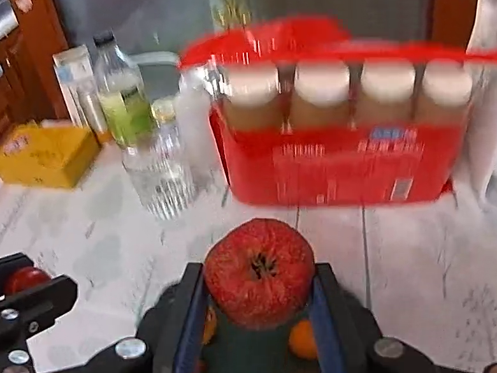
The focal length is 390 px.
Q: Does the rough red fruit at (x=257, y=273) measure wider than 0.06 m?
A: no
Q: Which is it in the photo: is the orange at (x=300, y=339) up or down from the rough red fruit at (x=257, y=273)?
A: down
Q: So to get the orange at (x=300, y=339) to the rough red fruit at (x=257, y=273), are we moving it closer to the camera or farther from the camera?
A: closer
